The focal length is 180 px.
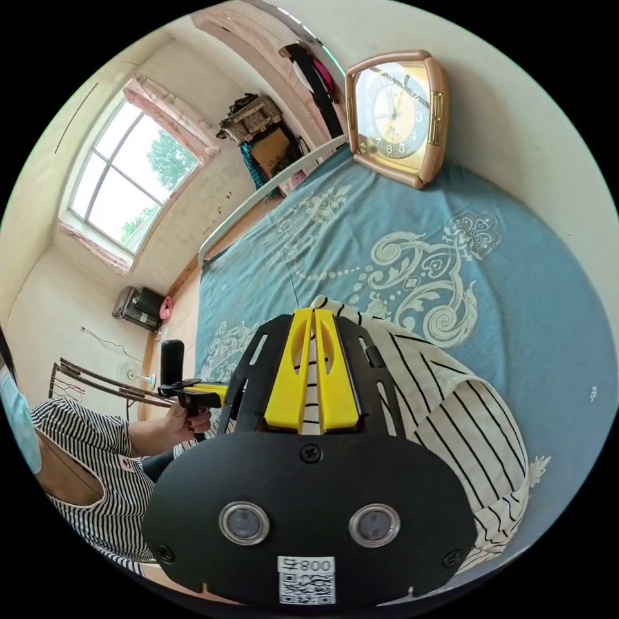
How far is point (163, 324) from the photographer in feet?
10.038

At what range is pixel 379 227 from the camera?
1.170 ft

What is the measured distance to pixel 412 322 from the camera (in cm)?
25.5

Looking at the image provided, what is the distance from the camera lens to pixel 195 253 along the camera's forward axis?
2802mm

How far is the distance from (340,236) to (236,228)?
2594mm

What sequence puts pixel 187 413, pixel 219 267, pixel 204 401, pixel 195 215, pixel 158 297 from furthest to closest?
pixel 158 297 → pixel 195 215 → pixel 219 267 → pixel 187 413 → pixel 204 401

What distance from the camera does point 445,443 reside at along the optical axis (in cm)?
16.4

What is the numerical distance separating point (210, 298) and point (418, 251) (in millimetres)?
689

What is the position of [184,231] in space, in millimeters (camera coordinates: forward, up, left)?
(2402, 1428, 2122)

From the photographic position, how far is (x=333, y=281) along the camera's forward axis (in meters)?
0.369

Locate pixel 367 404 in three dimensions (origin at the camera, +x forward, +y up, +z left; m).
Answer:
(0.064, -0.034, -0.022)

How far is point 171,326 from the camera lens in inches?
106.26

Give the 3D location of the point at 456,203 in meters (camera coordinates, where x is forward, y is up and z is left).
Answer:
(0.263, 0.239, -0.309)

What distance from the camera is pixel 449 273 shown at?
0.798 ft

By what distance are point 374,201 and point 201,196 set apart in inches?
113.98

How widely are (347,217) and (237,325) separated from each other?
1.353 ft

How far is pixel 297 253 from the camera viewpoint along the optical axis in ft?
1.530

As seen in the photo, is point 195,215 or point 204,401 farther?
point 195,215

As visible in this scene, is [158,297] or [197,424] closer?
[197,424]

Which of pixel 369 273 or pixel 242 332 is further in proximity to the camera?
pixel 242 332

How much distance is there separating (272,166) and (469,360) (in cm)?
230.1

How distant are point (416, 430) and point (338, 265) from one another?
0.330 metres

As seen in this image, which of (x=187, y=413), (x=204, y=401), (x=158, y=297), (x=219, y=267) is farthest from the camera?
(x=158, y=297)
